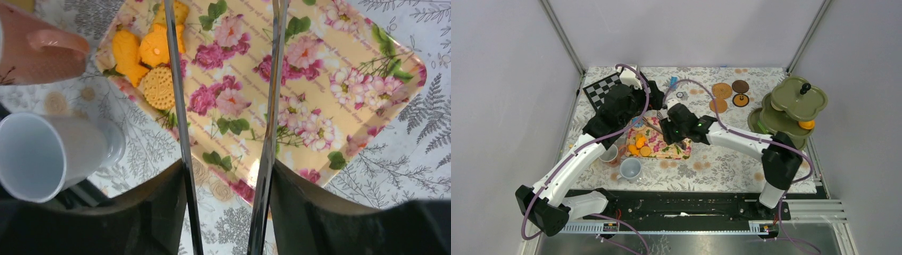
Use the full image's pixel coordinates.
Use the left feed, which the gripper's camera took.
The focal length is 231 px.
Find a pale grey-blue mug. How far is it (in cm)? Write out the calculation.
Location: (42, 154)
Opposite edges: (56, 194), (64, 116)
Span in pixels = sqrt((64 - 56)^2 + (194 - 116)^2) = 78 px
True span ≈ 7.6 cm
Distance from the camera = focal length * true span / span in pixels = 231 * 7.6 / 78 = 22.5 cm
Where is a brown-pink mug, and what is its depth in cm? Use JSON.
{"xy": [31, 50], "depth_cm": 21.5}
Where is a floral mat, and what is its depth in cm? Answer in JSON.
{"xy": [340, 59], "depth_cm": 22.7}
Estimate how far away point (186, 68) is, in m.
0.261
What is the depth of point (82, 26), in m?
0.289
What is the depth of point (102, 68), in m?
0.273
